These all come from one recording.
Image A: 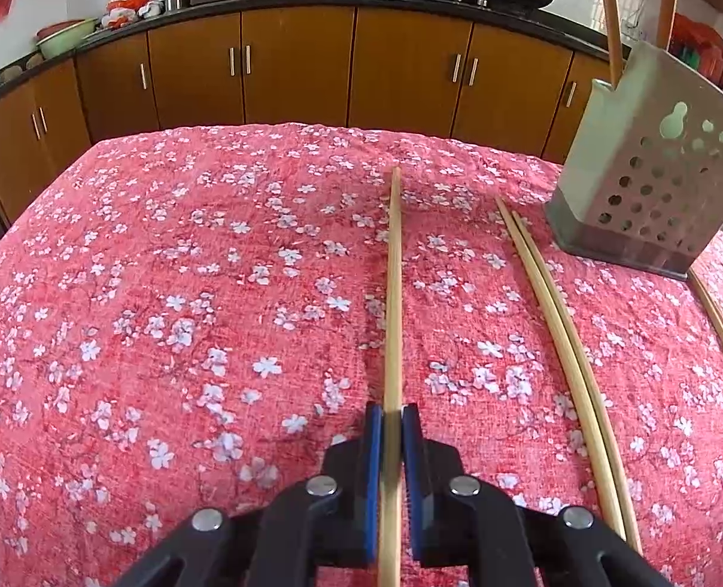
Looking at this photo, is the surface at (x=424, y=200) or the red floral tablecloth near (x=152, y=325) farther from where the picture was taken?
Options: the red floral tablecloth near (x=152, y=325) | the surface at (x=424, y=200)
the surface at (x=424, y=200)
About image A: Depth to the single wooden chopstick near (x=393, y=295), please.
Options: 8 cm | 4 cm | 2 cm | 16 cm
16 cm
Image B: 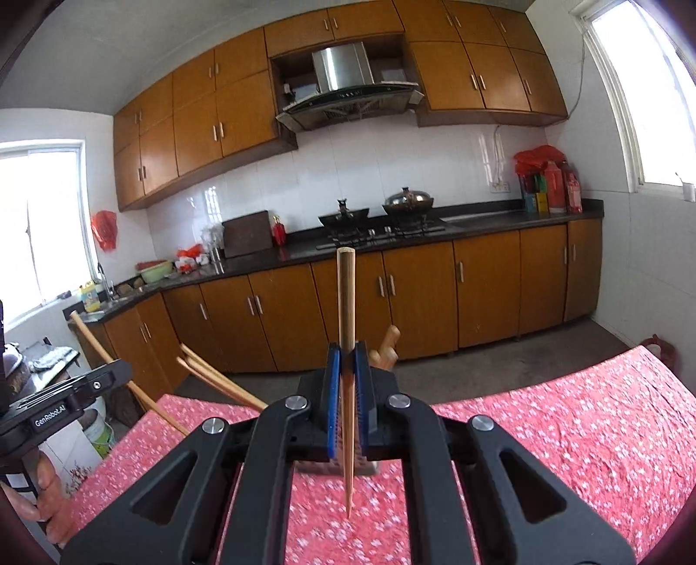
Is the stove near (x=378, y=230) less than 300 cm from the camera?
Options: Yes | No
Yes
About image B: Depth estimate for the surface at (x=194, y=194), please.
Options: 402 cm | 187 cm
187 cm
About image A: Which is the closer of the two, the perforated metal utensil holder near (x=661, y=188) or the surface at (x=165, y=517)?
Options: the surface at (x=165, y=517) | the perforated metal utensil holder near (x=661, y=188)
the surface at (x=165, y=517)
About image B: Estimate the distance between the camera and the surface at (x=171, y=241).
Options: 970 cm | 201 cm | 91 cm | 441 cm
201 cm
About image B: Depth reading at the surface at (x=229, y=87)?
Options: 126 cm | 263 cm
126 cm
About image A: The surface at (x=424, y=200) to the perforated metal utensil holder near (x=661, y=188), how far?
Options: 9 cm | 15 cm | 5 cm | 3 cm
15 cm
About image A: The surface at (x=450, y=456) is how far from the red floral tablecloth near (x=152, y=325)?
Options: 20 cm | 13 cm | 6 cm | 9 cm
13 cm
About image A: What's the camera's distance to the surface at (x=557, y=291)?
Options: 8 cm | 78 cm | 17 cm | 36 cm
17 cm
